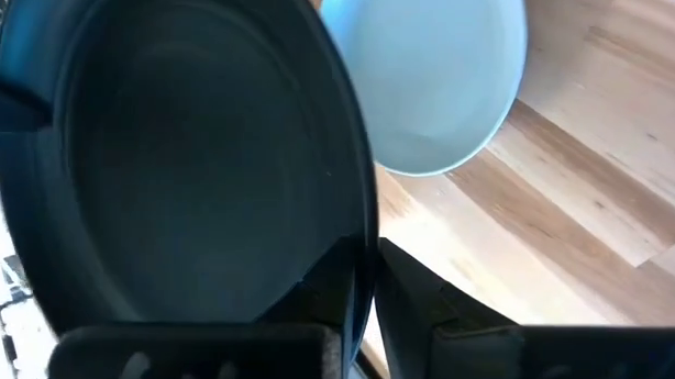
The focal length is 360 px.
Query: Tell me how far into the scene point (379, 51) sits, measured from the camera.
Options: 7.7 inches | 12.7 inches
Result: 12.7 inches
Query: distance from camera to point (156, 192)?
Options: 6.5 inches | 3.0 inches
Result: 6.5 inches
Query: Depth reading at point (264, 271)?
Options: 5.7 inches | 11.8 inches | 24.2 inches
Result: 5.7 inches
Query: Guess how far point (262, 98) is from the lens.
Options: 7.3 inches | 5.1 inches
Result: 5.1 inches
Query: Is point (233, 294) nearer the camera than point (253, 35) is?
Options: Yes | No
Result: No
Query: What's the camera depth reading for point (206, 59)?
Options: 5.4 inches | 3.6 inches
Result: 5.4 inches
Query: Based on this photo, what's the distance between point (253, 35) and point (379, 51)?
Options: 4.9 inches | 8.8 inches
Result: 8.8 inches
